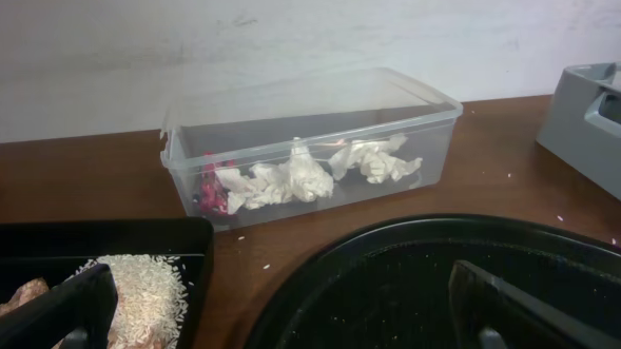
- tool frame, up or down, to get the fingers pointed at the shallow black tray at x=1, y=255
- down
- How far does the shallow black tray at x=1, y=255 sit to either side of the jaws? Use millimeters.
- left 295 millimeters
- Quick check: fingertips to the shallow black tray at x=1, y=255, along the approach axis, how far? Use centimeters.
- 20.1 centimeters
